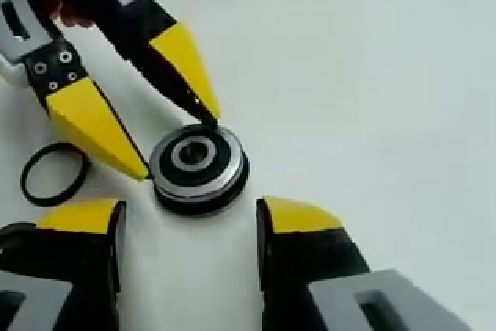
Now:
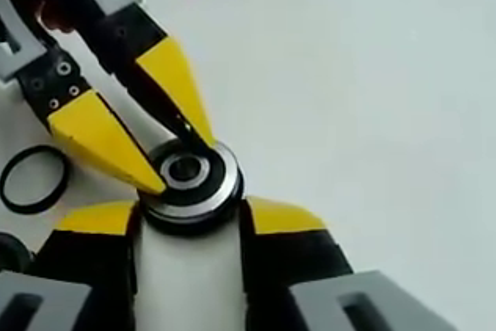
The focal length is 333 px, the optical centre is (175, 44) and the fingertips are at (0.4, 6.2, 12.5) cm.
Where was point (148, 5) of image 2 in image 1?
out of view
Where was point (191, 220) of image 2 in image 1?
[198, 199]
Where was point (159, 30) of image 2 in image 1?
[169, 18]
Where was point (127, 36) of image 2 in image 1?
[141, 23]
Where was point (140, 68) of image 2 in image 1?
[153, 49]
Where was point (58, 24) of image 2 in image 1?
[78, 19]
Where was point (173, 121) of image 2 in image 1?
[184, 97]
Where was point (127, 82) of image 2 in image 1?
[141, 66]
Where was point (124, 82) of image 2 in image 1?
[139, 66]
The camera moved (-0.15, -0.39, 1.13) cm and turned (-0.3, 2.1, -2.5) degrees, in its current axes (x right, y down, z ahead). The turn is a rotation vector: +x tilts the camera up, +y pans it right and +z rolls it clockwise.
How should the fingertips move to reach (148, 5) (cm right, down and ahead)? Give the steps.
Same point in image 1: out of view, so can't triangulate
Estimated depth ≈ 31.9 cm
Right of the camera = (x - centre x) · depth / focal length = (148 - 175) · 31.9 / 333 = -2.6 cm
Down from the camera = (y - centre y) · depth / focal length = (5 - 44) · 31.9 / 333 = -3.7 cm
From the fingertips = (right, down, depth) - fingertips = (-2.6, -3.7, 31.9) - (0.4, 6.2, 12.5) = (-3.0, -9.9, 19.4) cm
Between the fingers? no
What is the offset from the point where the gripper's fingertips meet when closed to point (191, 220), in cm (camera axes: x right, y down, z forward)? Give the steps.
Same point in image 1: (198, 199)
Lens distortion: too large to triangulate
Estimated depth ≈ 11.0 cm
Right of the camera ≈ 0.6 cm
Down from the camera ≈ 6.5 cm
From the fingertips = (right, down, depth) - fingertips = (0.6, 6.5, 11.0) - (0.4, 6.2, 12.5) = (0.2, 0.3, -1.5) cm
Between the fingers? yes
